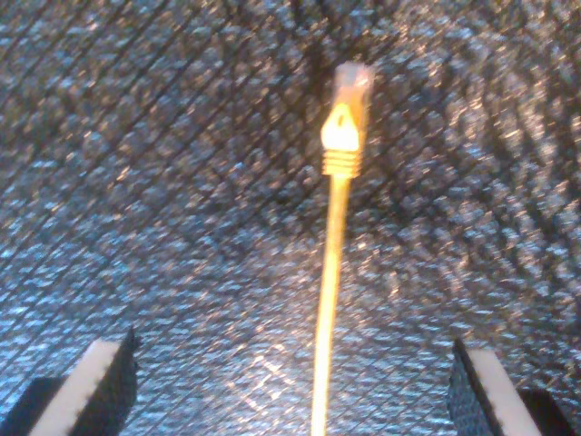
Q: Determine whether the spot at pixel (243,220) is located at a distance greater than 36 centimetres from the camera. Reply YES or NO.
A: NO.
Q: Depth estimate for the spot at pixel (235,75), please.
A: 18.9 centimetres.
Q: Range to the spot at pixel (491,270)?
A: 21.8 centimetres.
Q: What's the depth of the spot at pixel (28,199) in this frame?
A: 20.2 centimetres.
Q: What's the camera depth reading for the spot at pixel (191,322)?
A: 22.2 centimetres.
